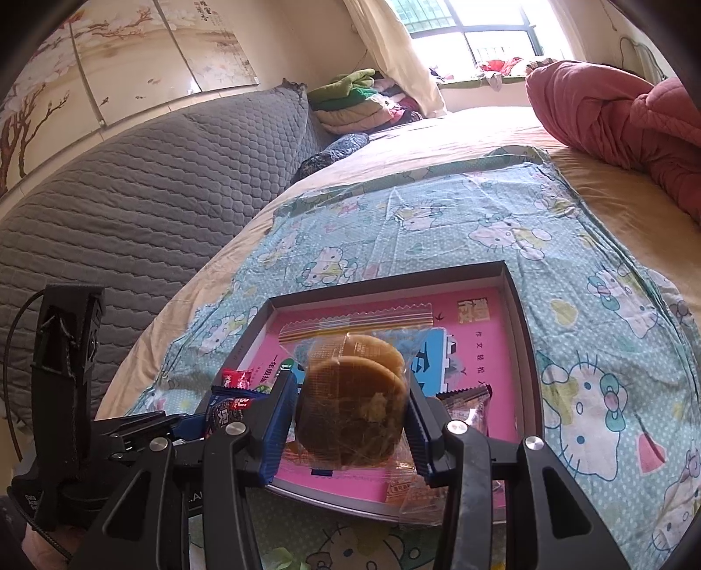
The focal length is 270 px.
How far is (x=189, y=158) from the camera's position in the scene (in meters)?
0.711

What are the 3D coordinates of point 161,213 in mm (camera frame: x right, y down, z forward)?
(-550, -276, 623)

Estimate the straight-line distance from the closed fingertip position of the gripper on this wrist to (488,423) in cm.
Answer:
11.0

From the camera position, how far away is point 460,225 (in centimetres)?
36.2

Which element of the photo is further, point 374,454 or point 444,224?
point 444,224

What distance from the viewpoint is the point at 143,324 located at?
1.791 ft

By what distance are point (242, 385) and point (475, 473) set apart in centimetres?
25.0

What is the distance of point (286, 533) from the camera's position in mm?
148

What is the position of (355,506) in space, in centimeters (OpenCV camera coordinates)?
(0.5, 13.1, 14.3)

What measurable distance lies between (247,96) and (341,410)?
154.9 centimetres

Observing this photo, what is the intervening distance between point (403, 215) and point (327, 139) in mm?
1429

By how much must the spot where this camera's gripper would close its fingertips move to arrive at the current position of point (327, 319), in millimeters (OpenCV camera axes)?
(-25, -21, 191)

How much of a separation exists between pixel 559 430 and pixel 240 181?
110.8 cm

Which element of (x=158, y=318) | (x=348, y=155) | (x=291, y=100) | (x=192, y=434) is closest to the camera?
(x=192, y=434)

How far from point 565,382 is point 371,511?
0.170 meters

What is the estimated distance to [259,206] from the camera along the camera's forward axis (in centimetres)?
96.2

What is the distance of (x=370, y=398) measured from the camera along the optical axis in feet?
0.318

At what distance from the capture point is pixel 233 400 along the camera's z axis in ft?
0.554

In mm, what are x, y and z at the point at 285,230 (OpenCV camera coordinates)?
(-153, -189, 632)

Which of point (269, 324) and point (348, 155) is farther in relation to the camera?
point (348, 155)

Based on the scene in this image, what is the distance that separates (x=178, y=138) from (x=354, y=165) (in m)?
0.662

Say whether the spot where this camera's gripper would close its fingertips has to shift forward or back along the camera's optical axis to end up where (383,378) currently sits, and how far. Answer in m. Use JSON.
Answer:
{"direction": "back", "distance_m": 0.030}

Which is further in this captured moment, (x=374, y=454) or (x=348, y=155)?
(x=348, y=155)

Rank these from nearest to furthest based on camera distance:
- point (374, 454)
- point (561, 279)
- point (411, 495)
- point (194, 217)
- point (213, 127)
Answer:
point (374, 454)
point (411, 495)
point (561, 279)
point (194, 217)
point (213, 127)

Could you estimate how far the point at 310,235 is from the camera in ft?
1.785

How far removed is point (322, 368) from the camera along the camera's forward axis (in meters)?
0.101

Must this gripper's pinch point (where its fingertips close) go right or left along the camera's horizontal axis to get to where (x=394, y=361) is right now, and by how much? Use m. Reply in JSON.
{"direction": "right", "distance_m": 0.018}
